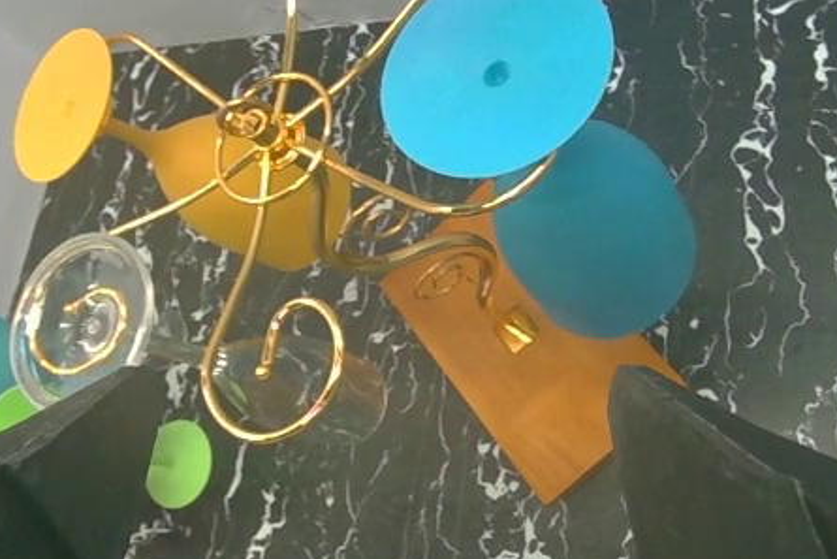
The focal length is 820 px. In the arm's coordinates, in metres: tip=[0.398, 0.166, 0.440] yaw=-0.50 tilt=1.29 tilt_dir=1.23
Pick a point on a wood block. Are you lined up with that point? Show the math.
Wood block: at (533, 390)
Spot straight below the gripper: (714, 530)
Error right in the picture: about -0.101 m
Error up in the picture: about 0.094 m
Picture right, in the arm's axes = (cos(yaw), sin(yaw)) = (cos(-0.50), sin(-0.50)) = (0.878, -0.479)
Picture up, in the arm's axes = (-sin(yaw), cos(yaw)) = (0.479, 0.878)
Move = error right * picture right + error up * picture up = -0.101 * (0.878, -0.479) + 0.094 * (0.479, 0.878) = (-0.044, 0.131) m
Target = tip + move = (0.398, 0.166) + (-0.044, 0.131) = (0.354, 0.297) m
Length of the move = sqrt((-0.044)^2 + 0.131^2) = 0.138 m
Lined up (within 0.02 m)? 0.138 >= 0.02, so no
